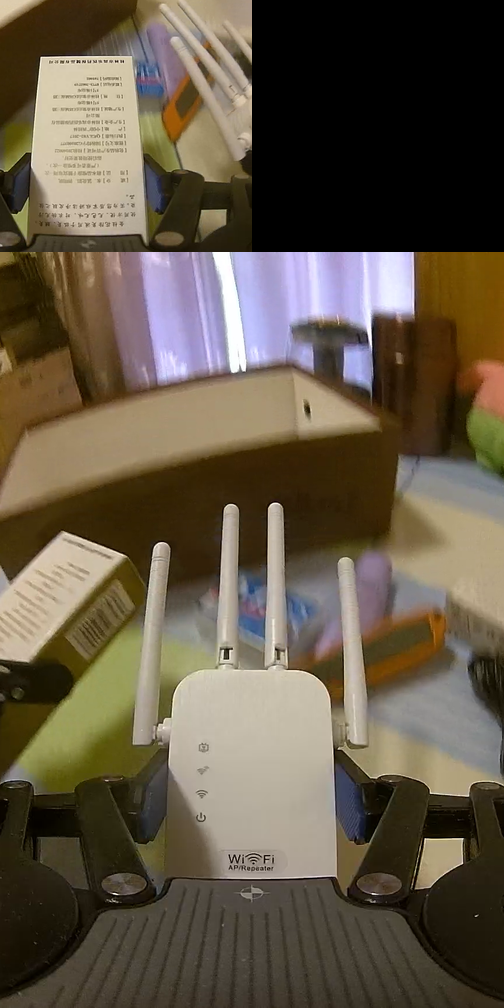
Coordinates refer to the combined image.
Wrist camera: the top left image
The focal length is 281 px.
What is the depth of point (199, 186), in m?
0.089
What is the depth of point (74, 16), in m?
0.293
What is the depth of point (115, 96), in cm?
15.6
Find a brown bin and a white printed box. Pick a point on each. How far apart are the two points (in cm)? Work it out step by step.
Brown bin: pixel (6, 48), depth ≈ 22.8 cm
White printed box: pixel (86, 138), depth ≈ 14.2 cm
Gap across the image ≈ 9.1 cm
Depth gap = 22.8 - 14.2 = 8.6 cm
Total distance = √(gap across the image² + depth gap²) = √(9.1² + 8.6²) = 12.5 cm
